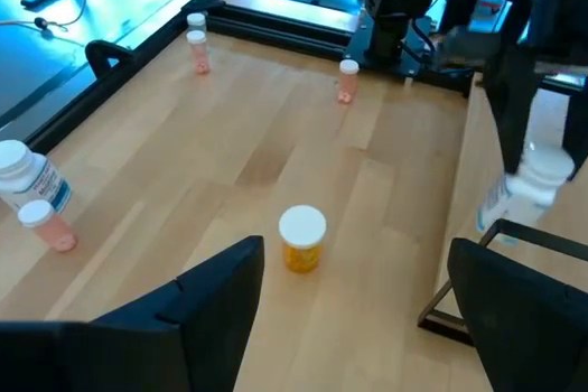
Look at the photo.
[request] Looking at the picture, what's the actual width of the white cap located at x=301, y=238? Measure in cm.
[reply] 4.4
